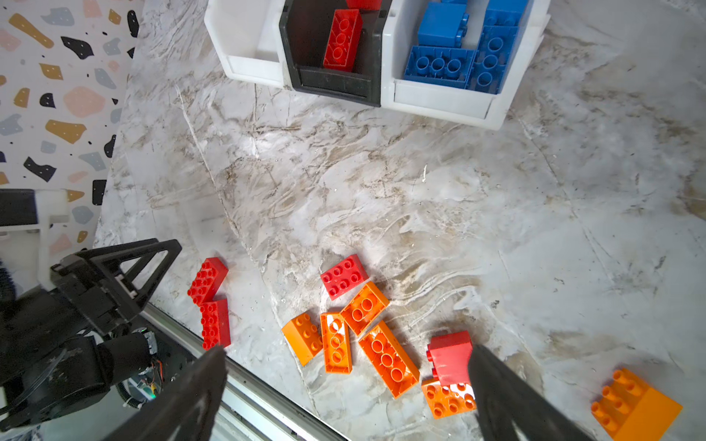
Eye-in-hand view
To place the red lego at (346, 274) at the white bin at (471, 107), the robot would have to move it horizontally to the right in the image.
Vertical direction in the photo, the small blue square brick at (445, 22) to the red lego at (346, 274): down.
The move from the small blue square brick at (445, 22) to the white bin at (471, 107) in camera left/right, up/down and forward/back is 0.019 meters right, 0.085 meters down and 0.014 meters back.
